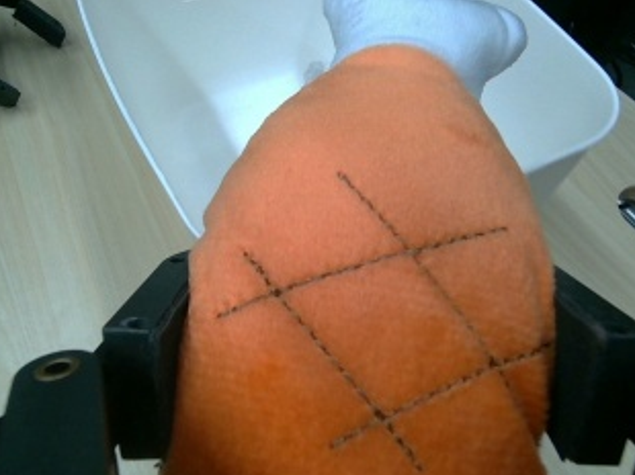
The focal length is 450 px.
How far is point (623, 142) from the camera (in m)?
0.371
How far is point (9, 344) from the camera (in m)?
0.274
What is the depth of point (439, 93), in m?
0.084
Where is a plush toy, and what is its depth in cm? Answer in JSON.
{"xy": [367, 357], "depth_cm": 6.5}
